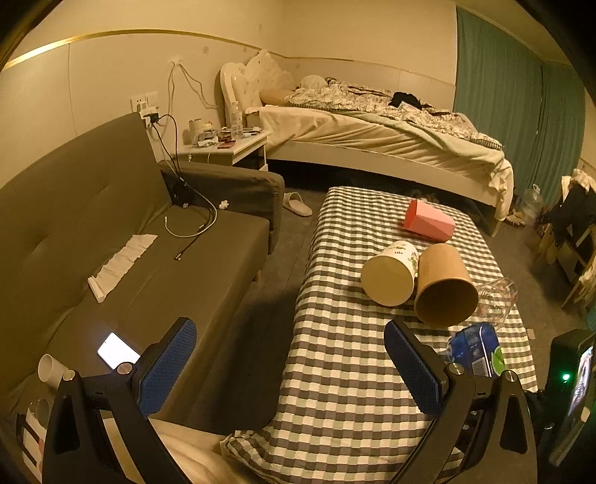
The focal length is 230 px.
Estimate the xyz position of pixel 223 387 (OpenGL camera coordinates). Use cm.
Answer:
(-21.7, -43.7, -64.5)

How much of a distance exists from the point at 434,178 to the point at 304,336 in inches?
57.00

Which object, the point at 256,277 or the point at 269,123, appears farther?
the point at 269,123

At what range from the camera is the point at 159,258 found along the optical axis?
0.64 meters

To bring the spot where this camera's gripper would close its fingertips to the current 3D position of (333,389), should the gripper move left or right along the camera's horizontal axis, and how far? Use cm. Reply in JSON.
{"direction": "right", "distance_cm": 4.6}

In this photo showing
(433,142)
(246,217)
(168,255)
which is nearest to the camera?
(168,255)

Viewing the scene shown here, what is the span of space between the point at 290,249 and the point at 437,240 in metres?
0.82

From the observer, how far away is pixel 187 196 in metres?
0.87

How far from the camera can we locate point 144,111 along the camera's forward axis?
71.3cm

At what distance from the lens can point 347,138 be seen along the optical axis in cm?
125.3

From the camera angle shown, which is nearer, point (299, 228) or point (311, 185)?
point (299, 228)

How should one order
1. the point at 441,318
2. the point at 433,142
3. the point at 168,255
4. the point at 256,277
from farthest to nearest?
the point at 433,142 → the point at 256,277 → the point at 168,255 → the point at 441,318

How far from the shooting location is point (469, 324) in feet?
0.81

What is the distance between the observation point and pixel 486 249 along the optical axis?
372 mm

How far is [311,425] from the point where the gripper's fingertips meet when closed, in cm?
13.8

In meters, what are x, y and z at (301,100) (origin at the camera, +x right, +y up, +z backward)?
(0.080, 1.059, -1.308)

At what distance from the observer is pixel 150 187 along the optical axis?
0.77 meters

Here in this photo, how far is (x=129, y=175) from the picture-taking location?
2.177ft

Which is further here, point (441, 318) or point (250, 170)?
point (250, 170)

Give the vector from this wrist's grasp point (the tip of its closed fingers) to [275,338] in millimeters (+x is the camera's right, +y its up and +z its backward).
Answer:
(-52, -272, -674)

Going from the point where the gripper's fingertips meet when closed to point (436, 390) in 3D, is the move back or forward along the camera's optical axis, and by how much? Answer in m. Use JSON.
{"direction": "back", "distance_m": 0.074}

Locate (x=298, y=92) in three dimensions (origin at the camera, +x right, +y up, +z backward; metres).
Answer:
(0.070, 1.207, -1.385)

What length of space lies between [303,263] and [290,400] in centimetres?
91.0

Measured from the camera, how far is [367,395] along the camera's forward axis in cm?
19.6

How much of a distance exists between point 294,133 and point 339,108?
1.099ft

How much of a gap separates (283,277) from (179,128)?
970mm

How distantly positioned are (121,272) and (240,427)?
0.61 meters
